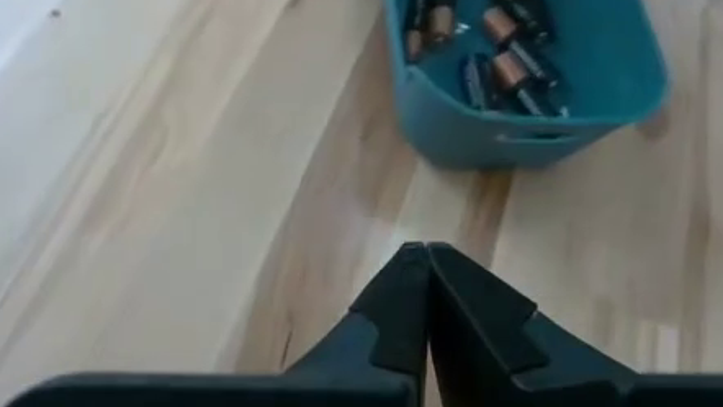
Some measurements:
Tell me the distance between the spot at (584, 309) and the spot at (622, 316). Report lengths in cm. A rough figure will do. 2cm
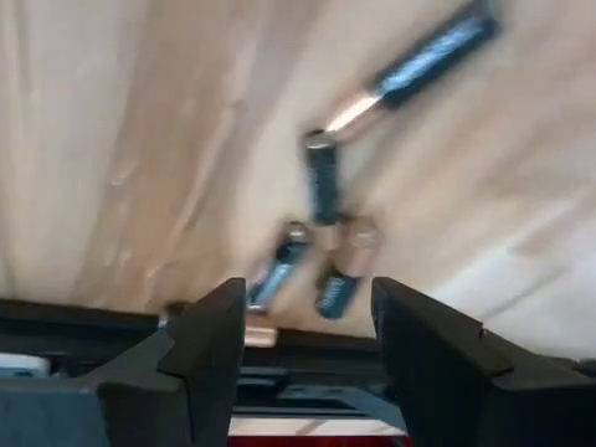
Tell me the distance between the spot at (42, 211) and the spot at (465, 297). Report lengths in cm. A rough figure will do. 18cm
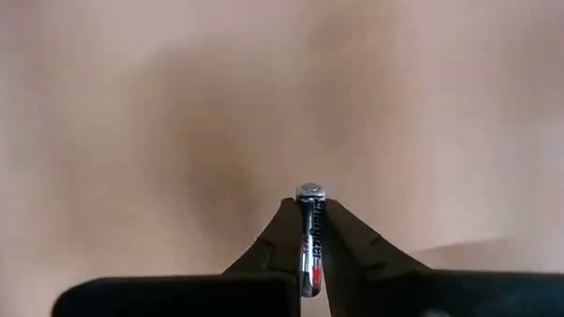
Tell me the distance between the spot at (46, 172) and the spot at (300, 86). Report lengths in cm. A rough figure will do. 11cm
